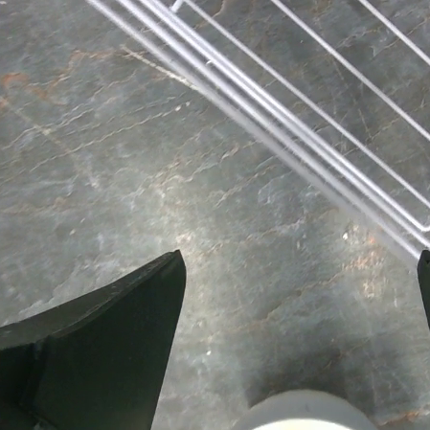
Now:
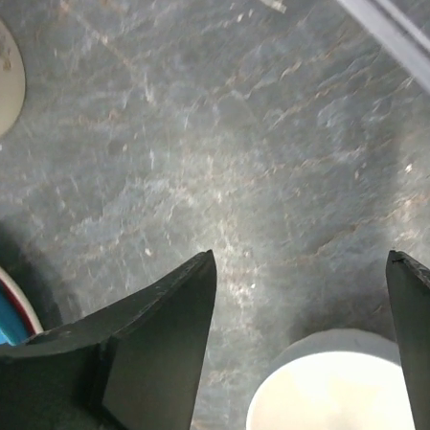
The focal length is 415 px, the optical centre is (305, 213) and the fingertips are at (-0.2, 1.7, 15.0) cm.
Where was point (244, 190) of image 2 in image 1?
[193, 264]
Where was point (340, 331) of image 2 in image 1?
[295, 393]
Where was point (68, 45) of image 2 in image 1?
[8, 138]
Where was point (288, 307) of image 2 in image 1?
[244, 370]
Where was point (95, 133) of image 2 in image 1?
[41, 219]
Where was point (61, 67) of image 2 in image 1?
[2, 159]
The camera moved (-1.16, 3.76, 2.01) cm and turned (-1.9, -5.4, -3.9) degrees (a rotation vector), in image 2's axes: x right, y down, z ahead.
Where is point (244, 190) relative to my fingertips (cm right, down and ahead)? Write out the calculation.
Same point in image 1: (193, 264)
Lens distortion: small
Corrected for the turn = (193, 264) rotated by (1.9, 5.4, 3.9) degrees = (232, 243)
Shift in y = 243 − 190 = 53 px
Pixels from centre = 243 − 213 = 30 px
Depth = (focal length × move down − pixels from centre × move ahead) ÷ shift = (415 × 3.76 − 30 × 2.01) ÷ 53 = (1560.4 − 60.3) ÷ 53 = 1500.1 ÷ 53 = 28.3 cm
Right of the camera = (x − centre x) × depth ÷ focal length = (244 − 305) × 28.3 ÷ 415 = -4.2 cm
Down from the camera = (y − centre y) × depth ÷ focal length = (190 − 213) × 28.3 ÷ 415 = -1.6 cm
From the fingertips = (right, down, depth) − fingertips = (-4.2, -1.6, 28.3) − (-0.2, 1.7, 15.0) = (-4.0, -3.3, 13.3) cm
Between the fingers? no
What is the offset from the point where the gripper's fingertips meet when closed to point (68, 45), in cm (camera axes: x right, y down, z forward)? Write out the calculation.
Same point in image 1: (8, 138)
Lens distortion: small
Corrected for the turn = (8, 138) rotated by (1.9, 5.4, 3.9) degrees = (68, 111)
Shift in y = 111 − 45 = 66 px
Pixels from centre = 111 − 213 = -102 px
Depth = (focal length × move down − pixels from centre × move ahead) ÷ shift = (415 × 3.76 − (-102) × 2.01) ÷ 66 = (1560.4 − (-205.02)) ÷ 66 = 1765.42 ÷ 66 = 26.7 cm
Right of the camera ≈ -15.4 cm
Down from the camera ≈ -11.0 cm
From the fingertips = (right, down, depth) − fingertips = (-15.4, -11.0, 26.7) − (-0.2, 1.7, 15.0) = (-15.2, -12.7, 11.7) cm
Between the fingers? no
